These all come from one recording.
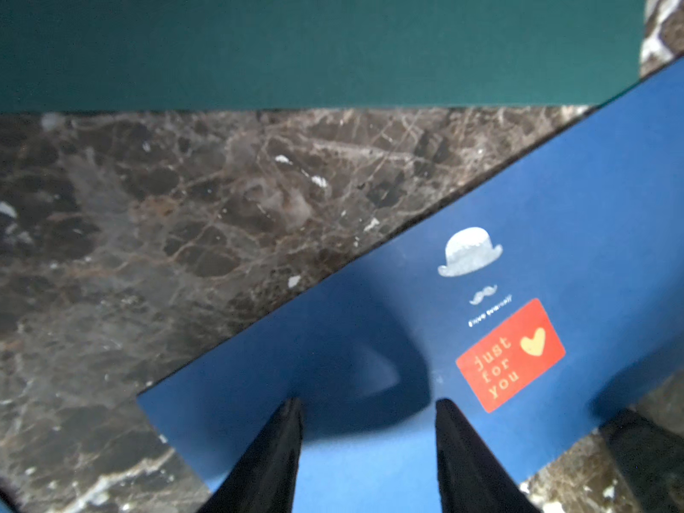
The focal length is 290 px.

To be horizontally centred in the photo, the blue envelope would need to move left.
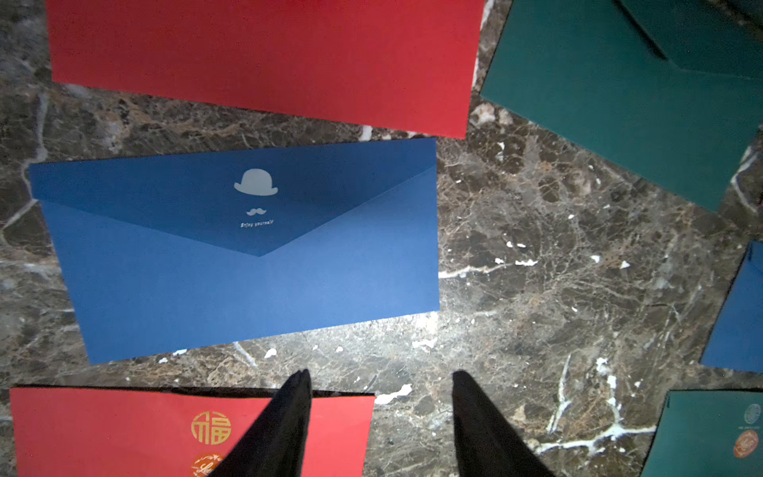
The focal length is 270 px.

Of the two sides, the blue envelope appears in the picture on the left.
